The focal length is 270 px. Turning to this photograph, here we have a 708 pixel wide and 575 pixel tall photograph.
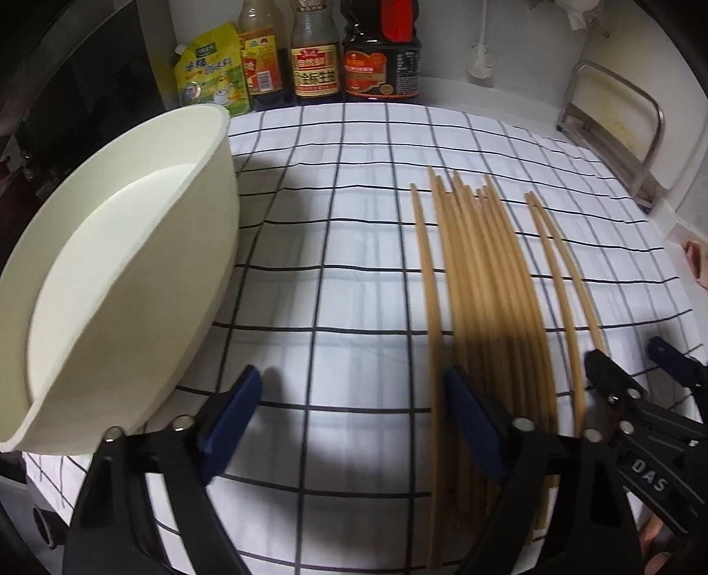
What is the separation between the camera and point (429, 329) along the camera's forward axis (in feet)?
0.430

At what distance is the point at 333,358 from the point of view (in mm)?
125

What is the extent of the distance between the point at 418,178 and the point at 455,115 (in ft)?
0.446

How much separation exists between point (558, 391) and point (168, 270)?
185 millimetres

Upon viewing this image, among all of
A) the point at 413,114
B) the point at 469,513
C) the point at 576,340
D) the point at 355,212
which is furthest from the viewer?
the point at 413,114

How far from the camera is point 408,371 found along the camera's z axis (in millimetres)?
121

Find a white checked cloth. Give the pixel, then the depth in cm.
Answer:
[336,248], 16.1 cm

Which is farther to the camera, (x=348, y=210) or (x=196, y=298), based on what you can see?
(x=348, y=210)

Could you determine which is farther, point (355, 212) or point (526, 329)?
point (355, 212)

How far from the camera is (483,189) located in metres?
0.191

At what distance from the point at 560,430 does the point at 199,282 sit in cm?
18.6

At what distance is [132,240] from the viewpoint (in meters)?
0.146

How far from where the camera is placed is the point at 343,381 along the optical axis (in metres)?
0.119

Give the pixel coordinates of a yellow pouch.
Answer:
[213,71]

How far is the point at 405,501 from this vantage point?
0.088 metres

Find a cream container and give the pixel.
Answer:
(115, 283)

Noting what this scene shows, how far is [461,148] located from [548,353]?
0.211 m

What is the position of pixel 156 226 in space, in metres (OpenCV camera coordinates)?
(-0.059, -0.021, 0.064)

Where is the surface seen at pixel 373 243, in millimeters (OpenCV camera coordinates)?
(12, -33, 163)

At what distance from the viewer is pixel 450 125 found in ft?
0.777
